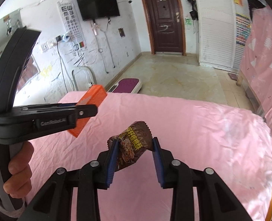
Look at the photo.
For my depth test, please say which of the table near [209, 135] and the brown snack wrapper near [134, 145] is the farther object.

table

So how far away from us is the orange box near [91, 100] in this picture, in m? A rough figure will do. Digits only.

0.17

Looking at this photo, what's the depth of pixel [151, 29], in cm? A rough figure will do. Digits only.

231

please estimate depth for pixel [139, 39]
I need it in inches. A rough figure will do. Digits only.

102

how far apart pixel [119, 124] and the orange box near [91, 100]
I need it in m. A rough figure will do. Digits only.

0.07

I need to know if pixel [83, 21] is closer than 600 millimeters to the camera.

No.

